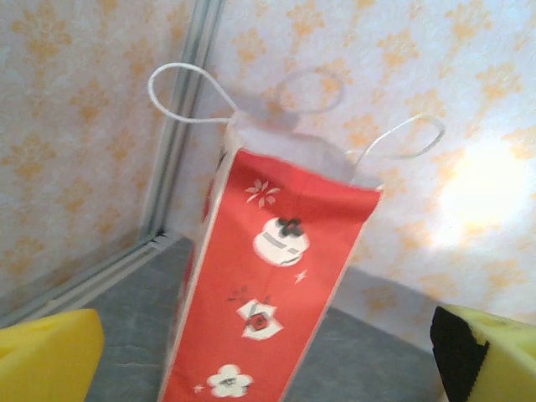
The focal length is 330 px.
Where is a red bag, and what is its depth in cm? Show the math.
Position in the image: (283, 222)
Opposite edges: (193, 254), (333, 293)
Size in pixels = √((333 − 193)² + (293 − 254)²) = 145 px
Real size ≈ 11.7 cm
Depth = focal length × real size / size in pixels = 330 × 11.7 / 145 = 26.6 cm
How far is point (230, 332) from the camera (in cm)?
27.1
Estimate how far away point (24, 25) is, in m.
0.284
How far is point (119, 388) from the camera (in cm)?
31.2
